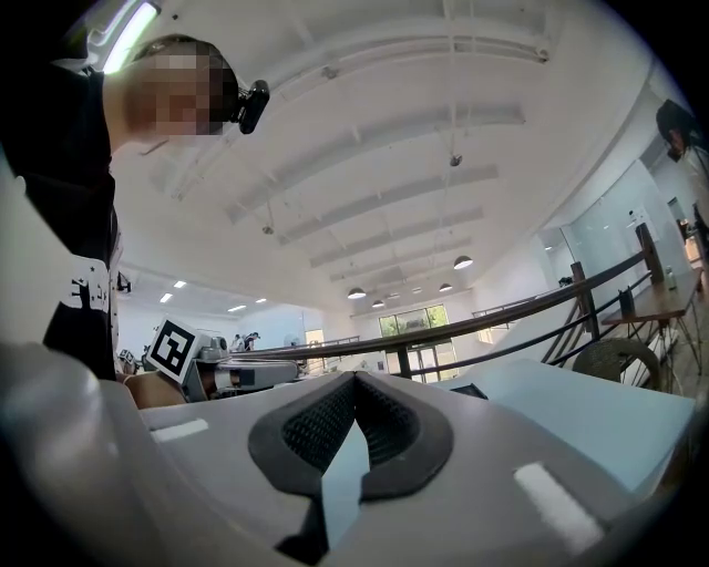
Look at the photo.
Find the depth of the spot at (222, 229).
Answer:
109.3 in
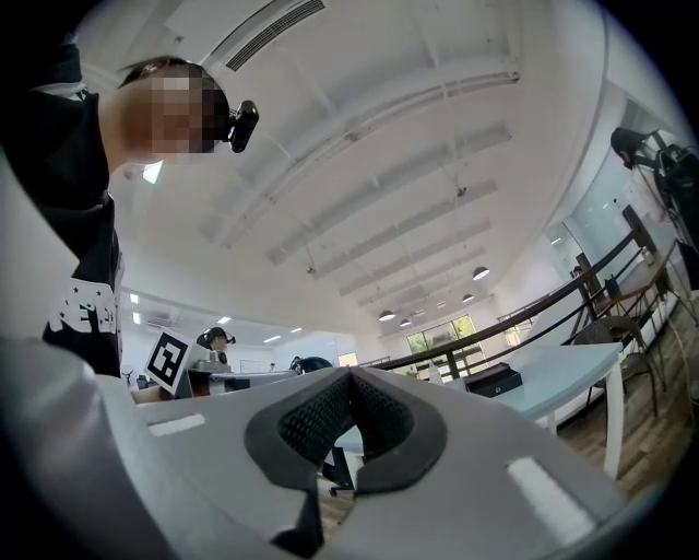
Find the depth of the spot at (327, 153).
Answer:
71.8 in
